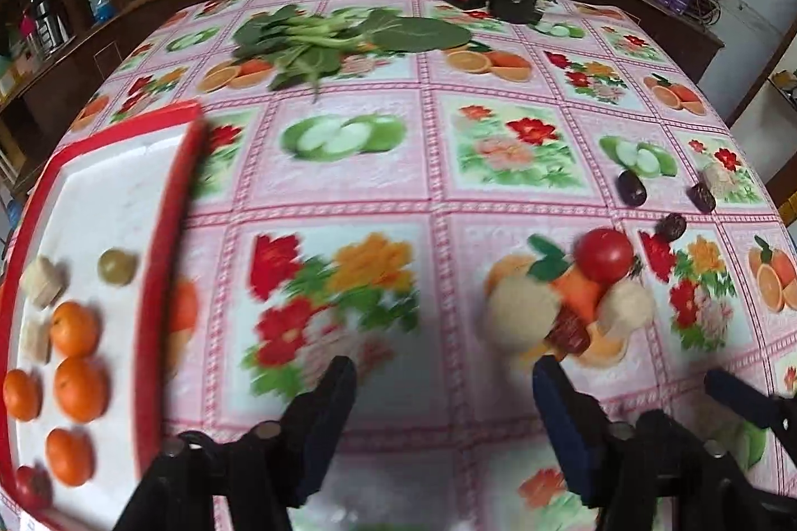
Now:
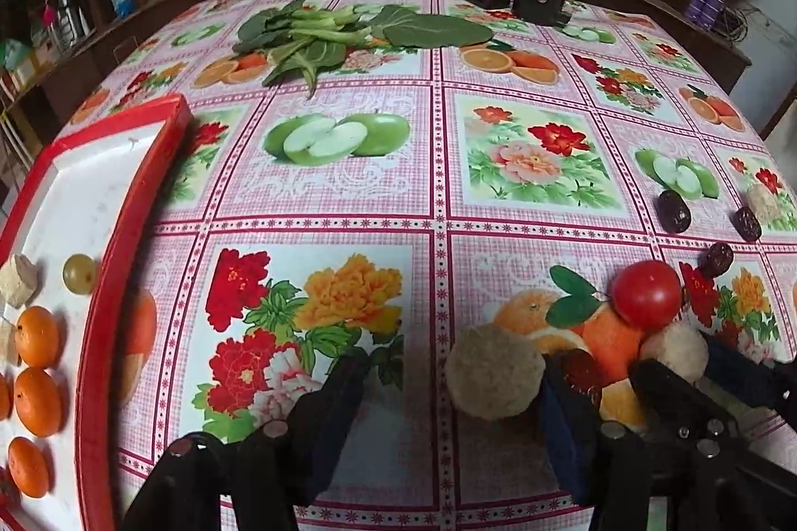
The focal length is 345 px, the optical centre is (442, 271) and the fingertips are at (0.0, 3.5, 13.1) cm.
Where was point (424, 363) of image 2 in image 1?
[434, 313]
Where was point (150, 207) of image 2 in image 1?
[182, 202]
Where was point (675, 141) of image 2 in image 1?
[637, 127]
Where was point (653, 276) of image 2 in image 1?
[607, 241]
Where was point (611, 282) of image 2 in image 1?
[576, 247]
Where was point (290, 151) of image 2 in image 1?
[306, 149]
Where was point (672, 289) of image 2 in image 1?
[624, 251]
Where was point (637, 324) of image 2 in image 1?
[596, 279]
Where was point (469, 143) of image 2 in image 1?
[457, 138]
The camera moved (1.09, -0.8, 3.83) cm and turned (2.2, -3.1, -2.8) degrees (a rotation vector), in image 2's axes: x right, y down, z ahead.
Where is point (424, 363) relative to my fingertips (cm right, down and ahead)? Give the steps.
Same point in image 1: (434, 313)
Lens distortion: small
Corrected for the turn = (434, 313) rotated by (-2.2, 3.1, 2.8) degrees = (450, 327)
Shift in y = 327 - 363 = -36 px
Pixels from centre = 327 - 271 = 56 px
Depth = (focal length * move down - pixels from centre * move ahead) / shift = (345 * (-0.8) - 56 * 3.83) / (-36) = (-276 - 214.48) / (-36) = -490.48 / (-36) = 13.6 cm
Right of the camera = (x - centre x) * depth / focal length = (424 - 442) * 13.6 / 345 = -0.7 cm
Down from the camera = (y - centre y) * depth / focal length = (363 - 271) * 13.6 / 345 = 3.6 cm
From the fingertips = (right, down, depth) - fingertips = (-0.7, 3.6, 13.6) - (0.0, 3.5, 13.1) = (-0.7, 0.1, 0.5) cm
Between the fingers? yes
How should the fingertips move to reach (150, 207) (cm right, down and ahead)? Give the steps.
Same point in image 1: (182, 202)
Lens distortion: too large to triangulate
Depth ~ 13.4 cm
Right of the camera ~ -15.9 cm
Down from the camera ~ -3.5 cm
From the fingertips = (right, down, depth) - fingertips = (-15.9, -3.5, 13.4) - (0.0, 3.5, 13.1) = (-15.9, -7.0, 0.3) cm
Between the fingers? no
